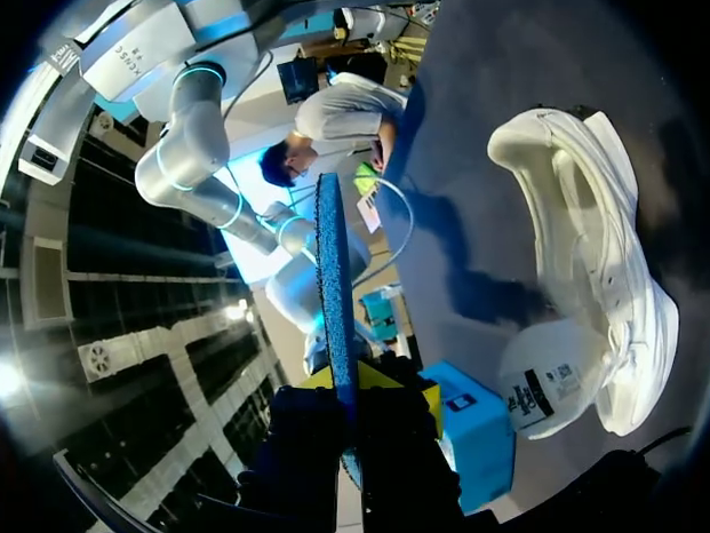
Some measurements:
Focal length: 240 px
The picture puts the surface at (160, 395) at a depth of 277 cm.
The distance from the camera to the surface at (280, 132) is 215 cm.
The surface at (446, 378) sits 57 cm from the camera.
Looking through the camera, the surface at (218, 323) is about 525 cm away.
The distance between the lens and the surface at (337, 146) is 180 cm.
